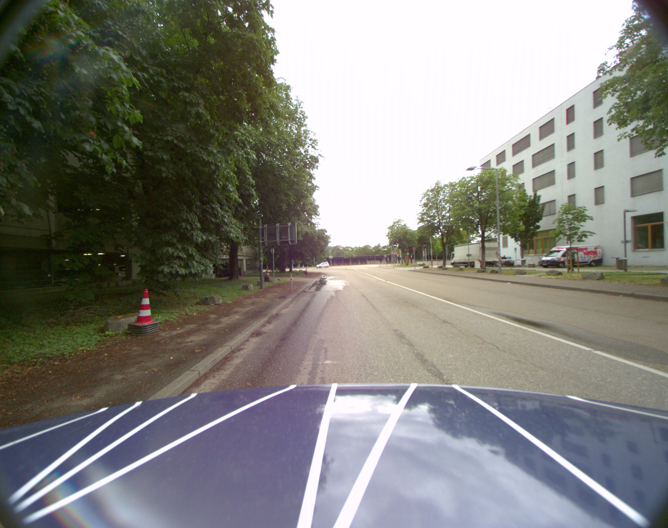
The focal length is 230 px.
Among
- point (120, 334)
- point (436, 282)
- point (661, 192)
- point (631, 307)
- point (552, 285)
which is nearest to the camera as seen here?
point (120, 334)

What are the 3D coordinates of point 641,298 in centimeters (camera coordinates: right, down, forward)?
(1009, 106, 772)

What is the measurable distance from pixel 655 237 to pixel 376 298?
33011mm

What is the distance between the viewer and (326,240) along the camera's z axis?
103ft

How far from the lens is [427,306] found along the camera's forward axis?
340 inches

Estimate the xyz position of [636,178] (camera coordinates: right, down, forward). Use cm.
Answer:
(2931, -860, 2284)

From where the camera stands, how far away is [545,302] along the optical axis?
829cm

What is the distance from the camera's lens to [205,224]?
28.4 ft

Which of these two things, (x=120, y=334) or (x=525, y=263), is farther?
(x=525, y=263)

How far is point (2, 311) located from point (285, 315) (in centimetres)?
822

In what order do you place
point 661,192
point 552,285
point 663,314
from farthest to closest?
point 661,192
point 552,285
point 663,314

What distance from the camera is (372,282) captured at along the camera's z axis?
19.6 meters

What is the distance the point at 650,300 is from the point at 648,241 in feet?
80.9

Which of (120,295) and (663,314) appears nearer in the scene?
(663,314)

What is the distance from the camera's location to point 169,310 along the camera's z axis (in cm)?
792

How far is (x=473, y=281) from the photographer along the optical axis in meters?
16.4

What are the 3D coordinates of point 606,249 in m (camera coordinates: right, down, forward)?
(29.36, -1.89, 25.38)

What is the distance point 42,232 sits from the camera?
926 centimetres

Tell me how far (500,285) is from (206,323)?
1501 cm

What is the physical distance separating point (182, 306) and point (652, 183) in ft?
126

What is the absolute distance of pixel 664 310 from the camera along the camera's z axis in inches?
260

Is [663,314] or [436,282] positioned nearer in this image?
[663,314]

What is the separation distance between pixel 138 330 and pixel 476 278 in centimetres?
1859
